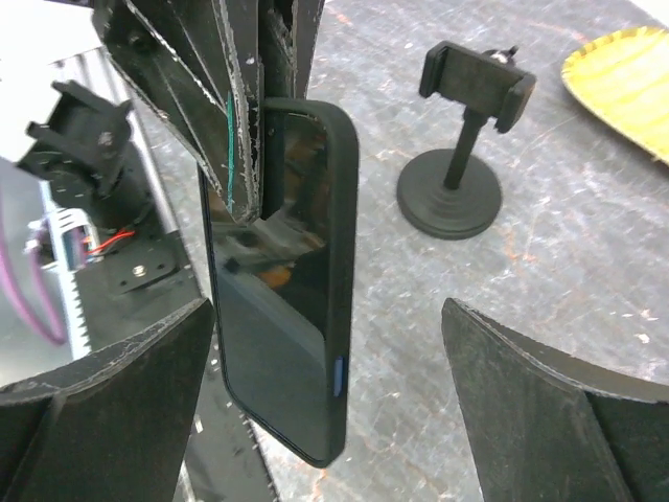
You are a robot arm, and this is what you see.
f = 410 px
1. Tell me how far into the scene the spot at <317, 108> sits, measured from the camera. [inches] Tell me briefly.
Maybe 4.7 inches.
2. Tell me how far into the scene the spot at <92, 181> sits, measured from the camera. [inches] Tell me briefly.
Around 13.8 inches.
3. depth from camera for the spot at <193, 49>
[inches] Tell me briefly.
It's about 5.2 inches away.
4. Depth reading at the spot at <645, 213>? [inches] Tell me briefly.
Roughly 16.8 inches from the viewpoint.
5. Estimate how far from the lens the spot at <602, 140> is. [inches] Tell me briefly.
Somewhere near 18.6 inches.
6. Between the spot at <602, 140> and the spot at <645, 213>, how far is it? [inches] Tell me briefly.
Just about 4.0 inches.
